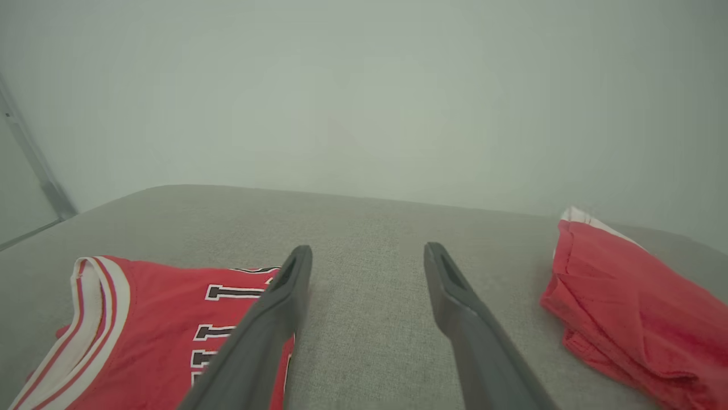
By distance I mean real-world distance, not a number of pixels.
As the crow flies, point [517, 97] to point [66, 378] is sixty-nine centimetres.
In camera coordinates, point [503, 261] has a depth of thirty-two centimetres.
Of point [66, 378] and point [357, 114], the camera is closer to point [66, 378].
Measured from the camera, point [618, 69] is forty-five centimetres away.
